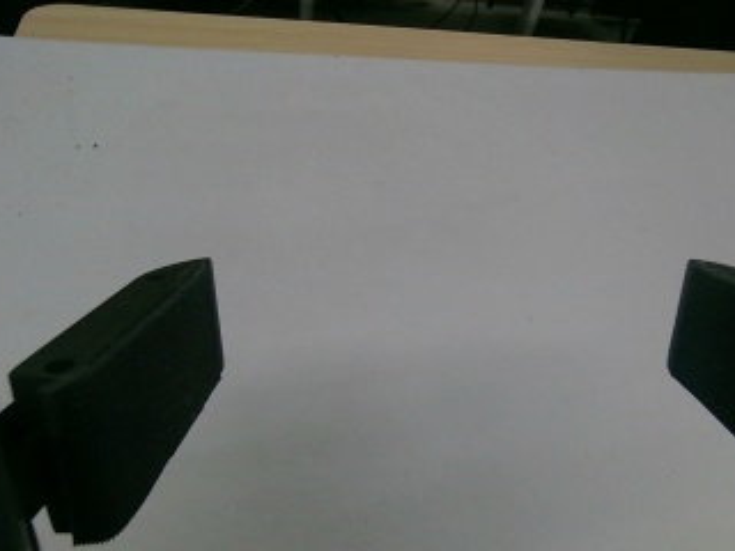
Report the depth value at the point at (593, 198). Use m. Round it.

0.28m

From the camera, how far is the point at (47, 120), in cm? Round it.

26cm

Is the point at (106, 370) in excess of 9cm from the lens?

no

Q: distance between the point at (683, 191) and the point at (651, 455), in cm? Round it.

19cm

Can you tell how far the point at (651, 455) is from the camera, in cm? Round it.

18cm

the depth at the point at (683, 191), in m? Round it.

0.30m

